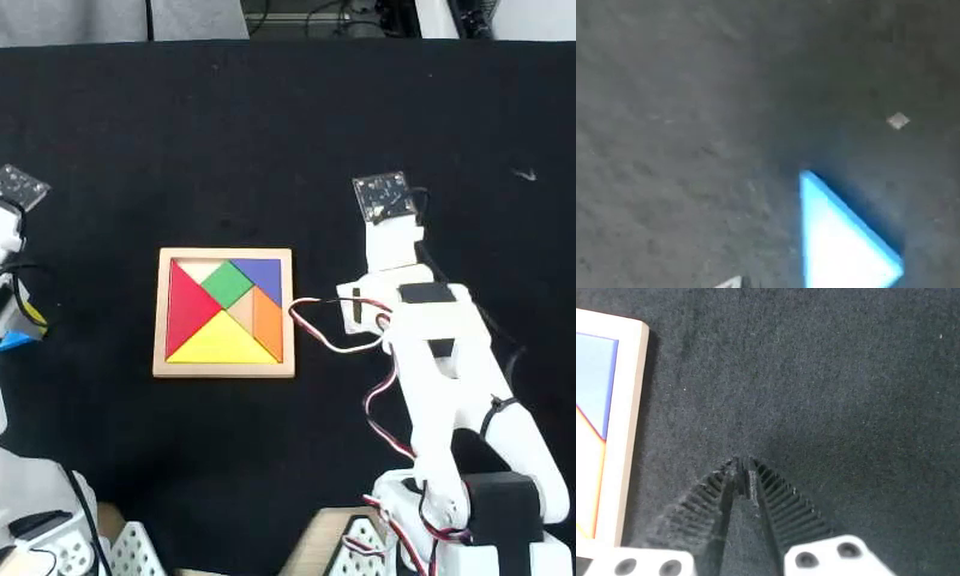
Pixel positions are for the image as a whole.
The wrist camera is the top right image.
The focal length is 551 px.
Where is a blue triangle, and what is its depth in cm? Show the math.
Pixel: (840, 260)
Endpoints: (803, 258), (900, 253)
Size in the image = √((900 − 803)² + (258 − 253)²) = 97 px
Real size ≈ 2.6 cm
Distance = focal length × real size / size in the image = 551 × 2.6 / 97 = 14.8 cm
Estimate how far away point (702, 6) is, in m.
0.134
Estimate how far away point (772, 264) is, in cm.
15.4
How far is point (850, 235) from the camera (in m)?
0.141
